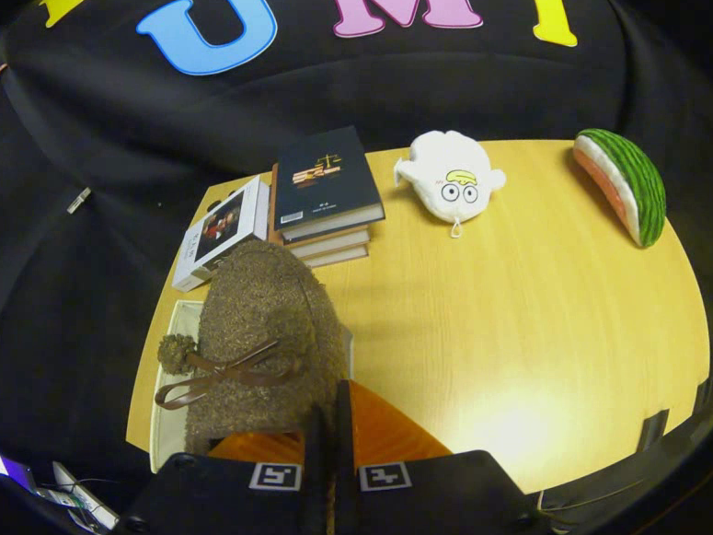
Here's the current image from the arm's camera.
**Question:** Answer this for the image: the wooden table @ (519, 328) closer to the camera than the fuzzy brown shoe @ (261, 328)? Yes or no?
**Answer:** No

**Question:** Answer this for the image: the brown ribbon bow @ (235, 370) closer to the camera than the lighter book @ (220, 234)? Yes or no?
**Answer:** Yes

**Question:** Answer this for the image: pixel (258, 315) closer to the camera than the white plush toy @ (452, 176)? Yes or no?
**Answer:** Yes

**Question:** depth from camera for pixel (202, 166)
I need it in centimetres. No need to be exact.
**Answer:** Around 77cm

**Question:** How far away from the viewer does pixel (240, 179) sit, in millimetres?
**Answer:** Around 805mm

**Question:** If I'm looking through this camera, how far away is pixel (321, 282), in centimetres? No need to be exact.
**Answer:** Around 52cm

